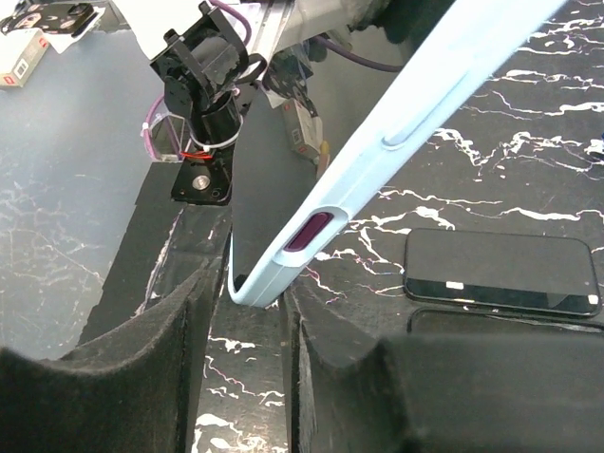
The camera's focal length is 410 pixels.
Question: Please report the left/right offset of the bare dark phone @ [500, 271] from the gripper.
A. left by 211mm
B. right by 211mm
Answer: B

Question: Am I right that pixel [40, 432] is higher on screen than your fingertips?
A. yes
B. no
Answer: B

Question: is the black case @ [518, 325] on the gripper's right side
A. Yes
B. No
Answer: A

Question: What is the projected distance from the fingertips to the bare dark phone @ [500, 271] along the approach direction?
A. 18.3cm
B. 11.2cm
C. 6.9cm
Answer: B

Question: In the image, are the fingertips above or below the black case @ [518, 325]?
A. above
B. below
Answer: A

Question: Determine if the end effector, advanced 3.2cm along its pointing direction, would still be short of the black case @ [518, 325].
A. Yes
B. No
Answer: A

